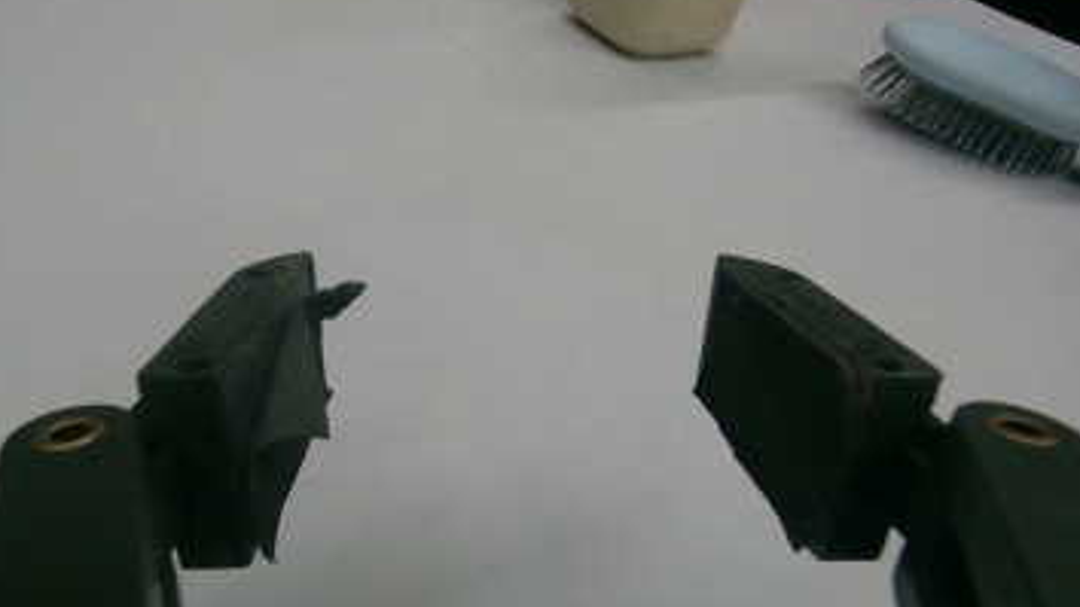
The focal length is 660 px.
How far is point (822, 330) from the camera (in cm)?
8.3
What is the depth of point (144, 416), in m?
0.074
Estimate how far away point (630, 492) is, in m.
0.166
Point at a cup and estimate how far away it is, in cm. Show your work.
Position in the image: (660, 13)
Opposite edges: (572, 18), (736, 18)
Size in pixels = 736 − 572 = 164 px
True size ≈ 9.3 cm
Depth = focal length × true size ÷ size in pixels = 660 × 9.3 ÷ 164 = 37.4 cm
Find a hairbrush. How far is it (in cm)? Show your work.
Position in the image: (1005, 83)
Opposite edges: (980, 157), (1024, 53)
Size in pixels = √((1024 − 980)² + (157 − 53)²) = 113 px
True size ≈ 5.7 cm
Depth = focal length × true size ÷ size in pixels = 660 × 5.7 ÷ 113 = 33.3 cm
